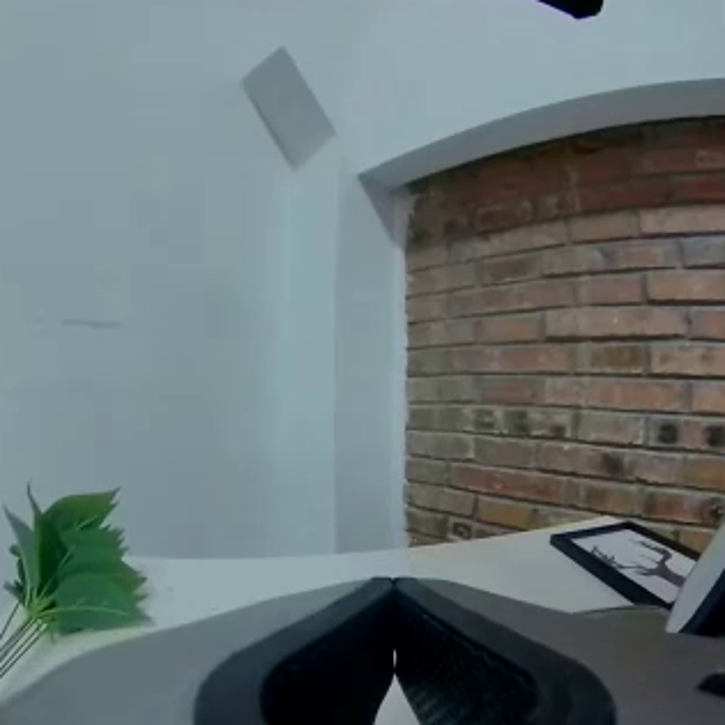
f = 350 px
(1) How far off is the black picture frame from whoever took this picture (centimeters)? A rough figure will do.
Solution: about 41 cm
